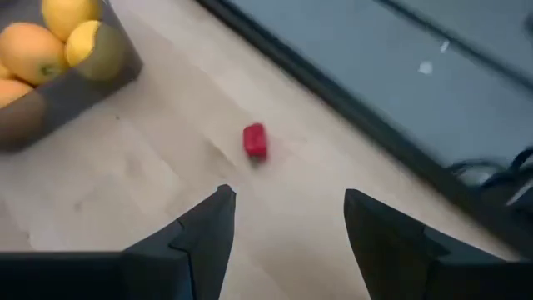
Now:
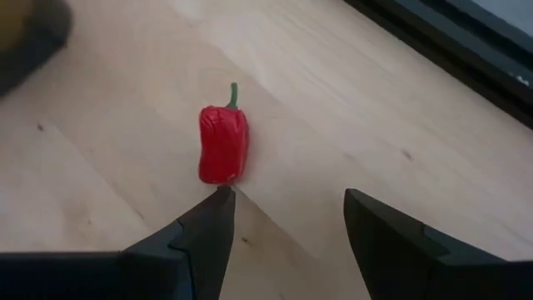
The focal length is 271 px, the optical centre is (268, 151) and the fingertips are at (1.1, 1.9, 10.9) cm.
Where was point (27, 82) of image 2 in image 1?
[113, 95]
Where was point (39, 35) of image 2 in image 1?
[126, 73]
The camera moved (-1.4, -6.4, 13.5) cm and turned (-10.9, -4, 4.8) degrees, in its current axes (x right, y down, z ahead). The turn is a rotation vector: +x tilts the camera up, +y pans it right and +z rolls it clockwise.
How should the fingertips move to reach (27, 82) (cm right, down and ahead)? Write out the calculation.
Match in image 1: (113, 95)
Lens distortion: small
Corrected for the turn = (113, 95) rotated by (10.9, 4, -4.8) degrees = (123, 55)
Shift in x = 123 - 27 = 96 px
Pixels from centre = 123 - 268 = -145 px
Depth = (focal length * move right - pixels from centre * move ahead) / shift = (271 * (-1.4) - (-145) * 13.5) / 96 = (-379.4 - (-1957.5)) / 96 = 1578.1 / 96 = 16.4 cm
Right of the camera ~ -14.8 cm
Down from the camera ~ -4.3 cm
From the fingertips = (right, down, depth) - fingertips = (-14.8, -4.3, 16.4) - (1.1, 1.9, 10.9) = (-15.9, -6.2, 5.5) cm
Between the fingers? no
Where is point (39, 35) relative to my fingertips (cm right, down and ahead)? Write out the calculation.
Match in image 1: (126, 73)
Lens distortion: small
Corrected for the turn = (126, 73) rotated by (10.9, 4, -4.8) degrees = (132, 30)
Shift in x = 132 - 39 = 93 px
Pixels from centre = 132 - 268 = -136 px
Depth = (focal length * move right - pixels from centre * move ahead) / shift = (271 * (-1.4) - (-136) * 13.5) / 93 = (-379.4 - (-1836)) / 93 = 1456.6 / 93 = 15.7 cm
Right of the camera ~ -13.4 cm
Down from the camera ~ -6.8 cm
From the fingertips = (right, down, depth) - fingertips = (-13.4, -6.8, 15.7) - (1.1, 1.9, 10.9) = (-14.5, -8.7, 4.8) cm
Between the fingers? no
